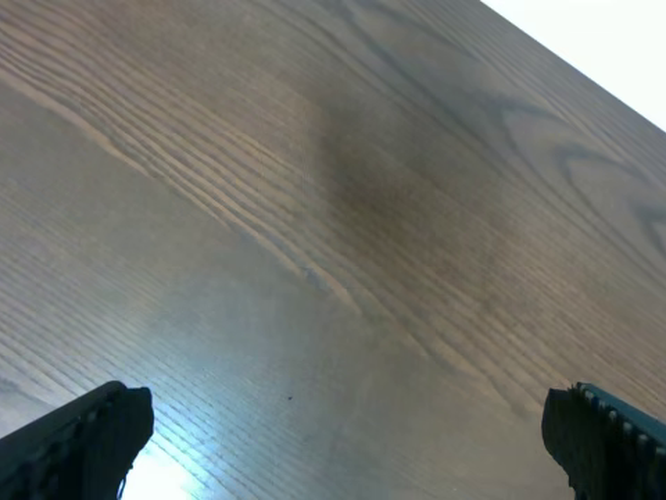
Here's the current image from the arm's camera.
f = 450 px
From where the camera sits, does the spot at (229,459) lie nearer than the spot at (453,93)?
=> Yep
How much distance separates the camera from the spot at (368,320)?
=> 15.7 inches
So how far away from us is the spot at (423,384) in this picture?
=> 15.6 inches
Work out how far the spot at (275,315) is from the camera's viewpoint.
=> 15.3 inches
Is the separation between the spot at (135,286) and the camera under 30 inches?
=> Yep
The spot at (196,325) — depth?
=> 14.9 inches
